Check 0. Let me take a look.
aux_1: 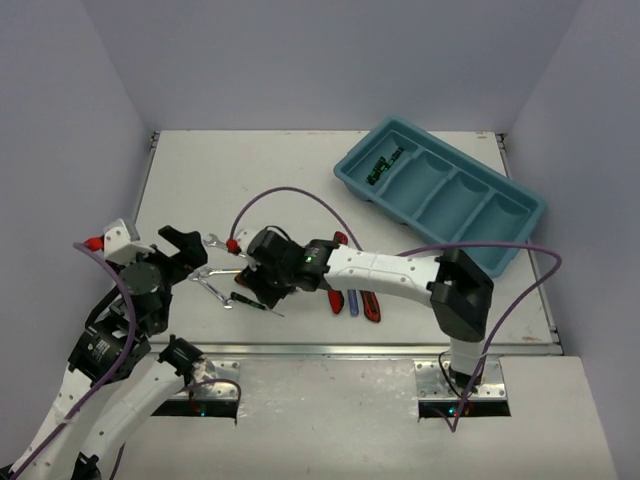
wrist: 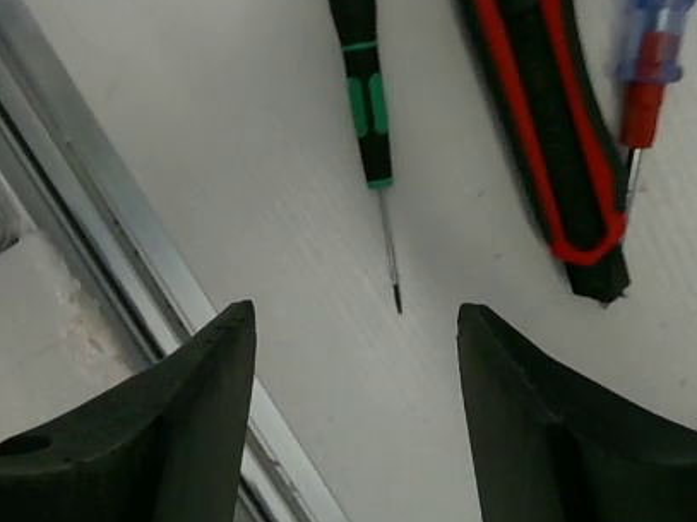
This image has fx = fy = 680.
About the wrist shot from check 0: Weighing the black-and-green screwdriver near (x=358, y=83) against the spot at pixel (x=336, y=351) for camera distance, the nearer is the black-and-green screwdriver near (x=358, y=83).
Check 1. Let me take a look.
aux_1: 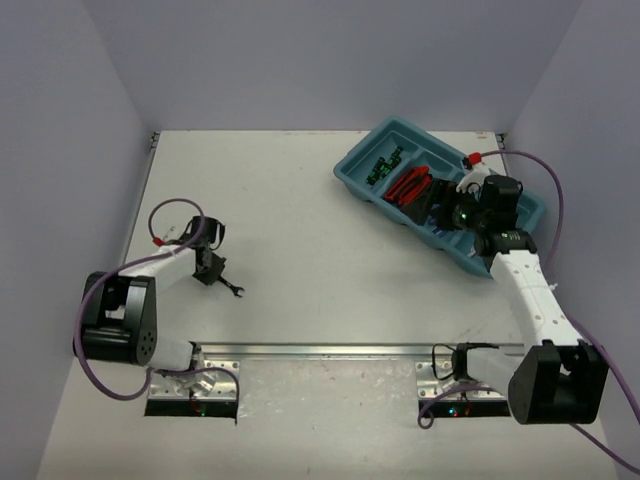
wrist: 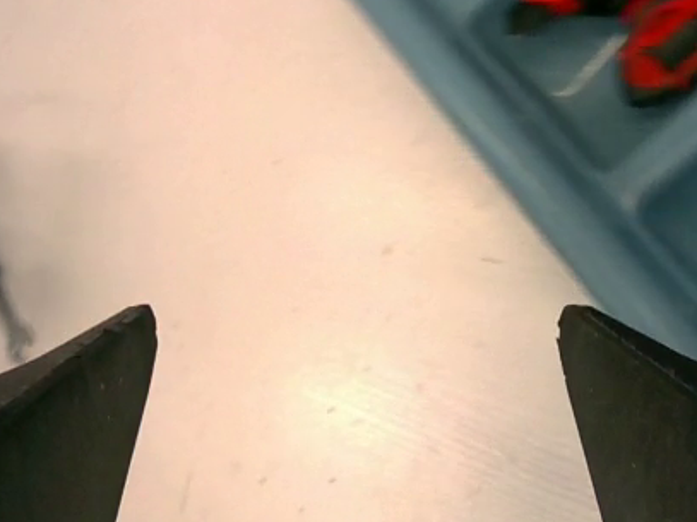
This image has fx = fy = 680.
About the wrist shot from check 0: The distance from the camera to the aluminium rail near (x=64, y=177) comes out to twenty-six centimetres.
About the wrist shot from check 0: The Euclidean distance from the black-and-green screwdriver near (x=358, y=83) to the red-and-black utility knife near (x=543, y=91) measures six centimetres.
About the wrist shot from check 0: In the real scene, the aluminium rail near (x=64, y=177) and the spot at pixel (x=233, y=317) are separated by fifteen centimetres, point to point.
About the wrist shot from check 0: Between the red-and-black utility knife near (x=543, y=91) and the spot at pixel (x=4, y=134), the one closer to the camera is the red-and-black utility knife near (x=543, y=91).
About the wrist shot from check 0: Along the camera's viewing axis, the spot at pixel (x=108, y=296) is twenty-seven centimetres out.
